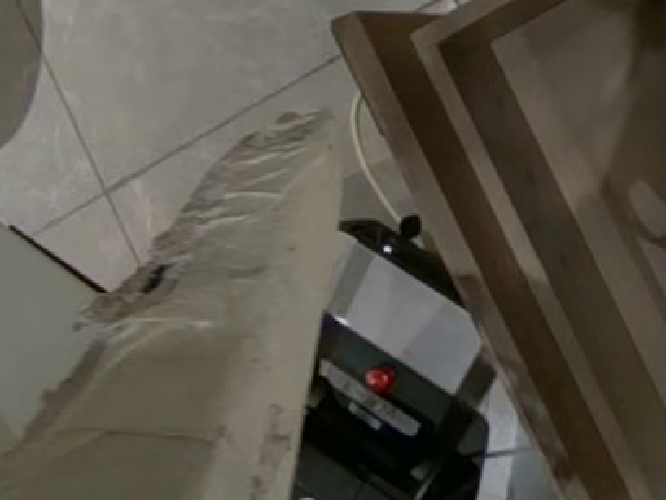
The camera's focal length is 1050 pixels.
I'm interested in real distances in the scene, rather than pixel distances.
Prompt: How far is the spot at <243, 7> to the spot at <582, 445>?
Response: 2.5 ft.

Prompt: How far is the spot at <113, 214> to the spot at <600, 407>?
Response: 2.9 ft.

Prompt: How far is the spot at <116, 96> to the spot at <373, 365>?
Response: 2.0 ft.

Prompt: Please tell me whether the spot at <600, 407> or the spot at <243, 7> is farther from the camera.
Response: The spot at <243, 7>.

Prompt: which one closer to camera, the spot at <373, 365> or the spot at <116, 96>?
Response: The spot at <373, 365>.

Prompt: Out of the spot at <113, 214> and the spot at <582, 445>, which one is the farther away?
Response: The spot at <113, 214>.

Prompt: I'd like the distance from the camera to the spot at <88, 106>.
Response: 5.0 ft.

